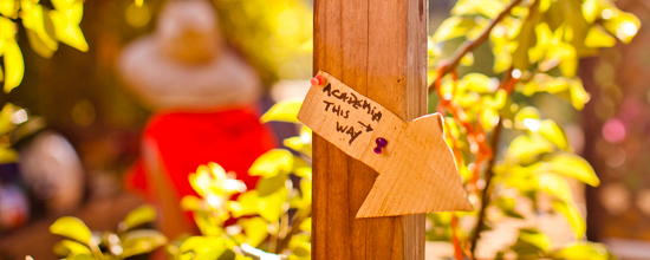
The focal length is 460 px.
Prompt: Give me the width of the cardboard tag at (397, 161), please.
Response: 0.101 metres

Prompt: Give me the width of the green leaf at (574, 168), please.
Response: 0.025 metres

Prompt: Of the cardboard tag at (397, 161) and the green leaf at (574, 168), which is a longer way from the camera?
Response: The green leaf

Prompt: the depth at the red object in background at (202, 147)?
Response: 1.224 metres

